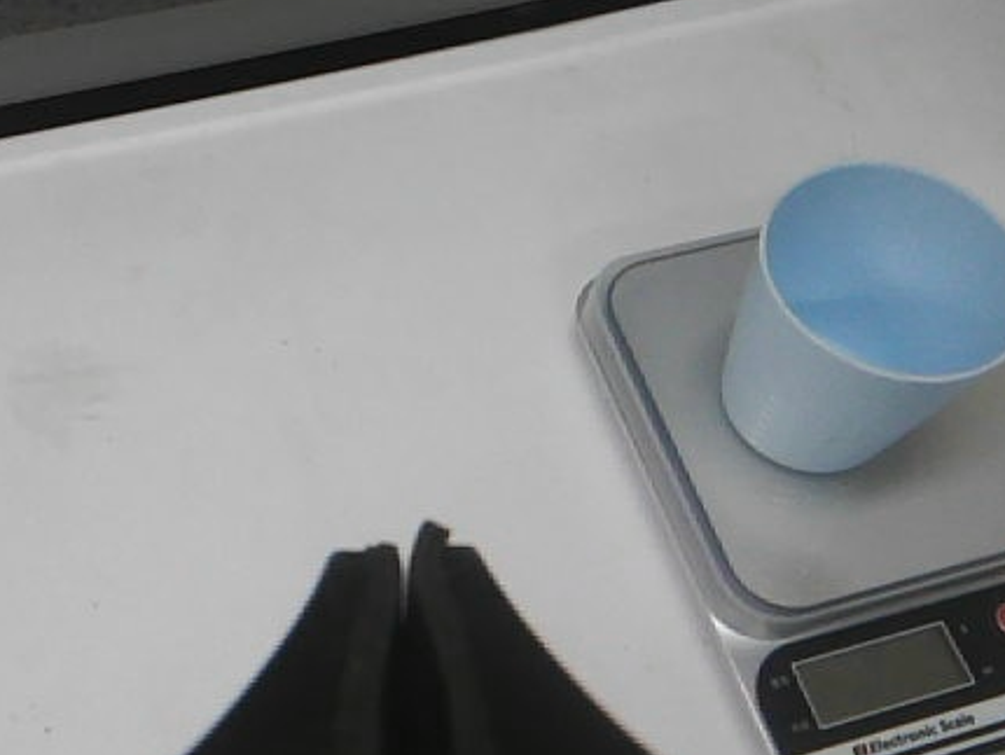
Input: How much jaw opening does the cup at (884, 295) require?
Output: Probably around 99 mm.
